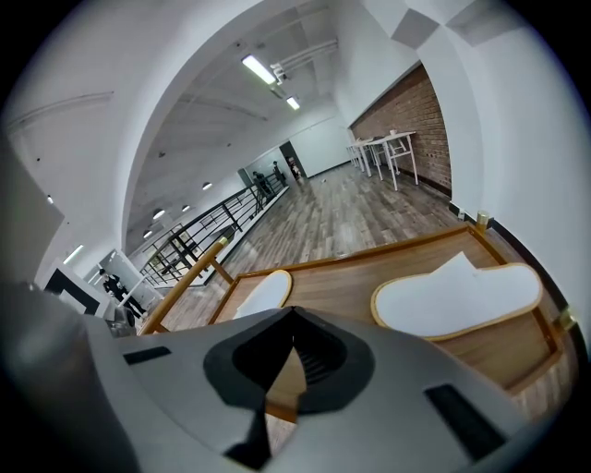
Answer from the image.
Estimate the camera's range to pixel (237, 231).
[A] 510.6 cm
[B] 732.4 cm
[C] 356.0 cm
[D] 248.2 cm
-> [C] 356.0 cm
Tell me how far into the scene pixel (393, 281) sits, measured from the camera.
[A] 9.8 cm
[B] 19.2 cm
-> [B] 19.2 cm
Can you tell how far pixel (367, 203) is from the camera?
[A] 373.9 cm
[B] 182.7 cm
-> [B] 182.7 cm
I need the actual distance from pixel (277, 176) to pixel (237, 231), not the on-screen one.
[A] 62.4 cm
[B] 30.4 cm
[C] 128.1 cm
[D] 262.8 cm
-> [D] 262.8 cm
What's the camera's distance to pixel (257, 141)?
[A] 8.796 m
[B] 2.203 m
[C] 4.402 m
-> [C] 4.402 m
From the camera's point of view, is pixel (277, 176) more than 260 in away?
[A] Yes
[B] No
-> [B] No
